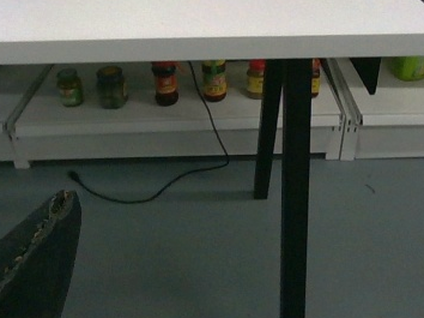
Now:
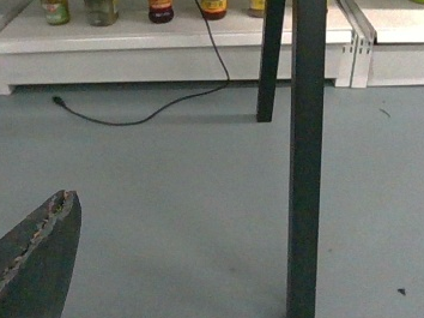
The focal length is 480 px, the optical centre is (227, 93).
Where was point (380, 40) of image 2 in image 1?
[365, 123]
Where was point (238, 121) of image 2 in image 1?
[237, 198]
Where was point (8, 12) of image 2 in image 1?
[27, 91]
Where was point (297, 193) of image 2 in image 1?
[286, 311]
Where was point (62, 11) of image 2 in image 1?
[77, 94]
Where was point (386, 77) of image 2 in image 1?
[372, 150]
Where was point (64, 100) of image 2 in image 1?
[78, 176]
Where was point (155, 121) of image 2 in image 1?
[162, 199]
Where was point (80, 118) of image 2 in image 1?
[94, 195]
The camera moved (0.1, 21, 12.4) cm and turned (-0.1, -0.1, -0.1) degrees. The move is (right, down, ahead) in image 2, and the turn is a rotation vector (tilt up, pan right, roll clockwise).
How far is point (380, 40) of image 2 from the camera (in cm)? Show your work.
Same point in image 1: (365, 123)
Lens distortion: small
With the camera's turn undone = (365, 123) rotated by (0.1, 0.1, 0.1) degrees = (366, 122)
Parallax in y = 122 - 40 = 82 px
Pixels from centre = 122 - 93 = 29 px
Depth = (focal length × move down - pixels from centre × move ahead) / parallax = (480 × 21 - 29 × 12.4) / 82 = (10080 - 359.6) / 82 = 9720.4 / 82 = 118.5 cm
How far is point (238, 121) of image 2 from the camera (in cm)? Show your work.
Same point in image 1: (237, 198)
Lens distortion: small
With the camera's turn undone = (237, 198) rotated by (0.1, 0.1, 0.1) degrees = (238, 197)
Parallax in y = 197 - 121 = 76 px
Pixels from centre = 197 - 93 = 104 px
Depth = (focal length × move down - pixels from centre × move ahead) / parallax = (480 × 21 - 104 × 12.4) / 76 = (10080 - 1289.6) / 76 = 8790.4 / 76 = 115.7 cm
